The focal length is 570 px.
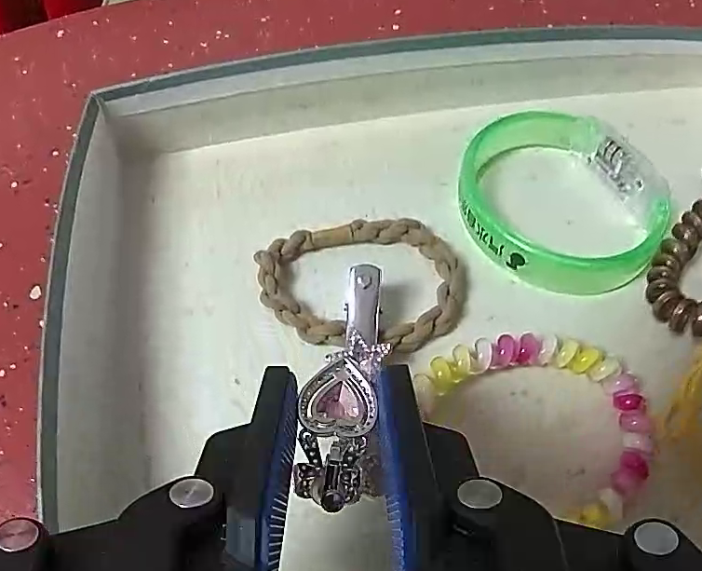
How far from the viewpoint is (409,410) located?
0.11m

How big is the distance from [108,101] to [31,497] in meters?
0.14

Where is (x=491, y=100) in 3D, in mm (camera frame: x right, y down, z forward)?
(58, -75, 221)

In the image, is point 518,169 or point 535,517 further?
point 518,169

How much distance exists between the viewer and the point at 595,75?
22.2cm

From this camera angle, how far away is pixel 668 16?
28.4cm

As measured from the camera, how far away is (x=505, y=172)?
0.20 meters

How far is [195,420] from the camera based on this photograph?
154 millimetres

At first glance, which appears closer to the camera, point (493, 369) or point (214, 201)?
point (493, 369)

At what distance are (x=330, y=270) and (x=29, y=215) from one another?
0.12m

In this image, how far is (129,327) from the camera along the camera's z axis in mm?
168

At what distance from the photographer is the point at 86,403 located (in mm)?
137

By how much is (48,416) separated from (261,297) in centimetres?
7.1

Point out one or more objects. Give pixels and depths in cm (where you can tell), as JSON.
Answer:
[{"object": "braided tan hair tie", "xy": [435, 319]}, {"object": "silver hair clip", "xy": [340, 391], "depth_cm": 13.4}, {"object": "shallow white tray", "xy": [184, 158], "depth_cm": 20.9}]

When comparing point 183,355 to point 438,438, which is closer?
point 438,438

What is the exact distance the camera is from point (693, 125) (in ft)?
0.73

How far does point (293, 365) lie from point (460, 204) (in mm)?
75

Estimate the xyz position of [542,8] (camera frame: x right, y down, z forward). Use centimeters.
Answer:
(10.8, -15.2, 28.2)
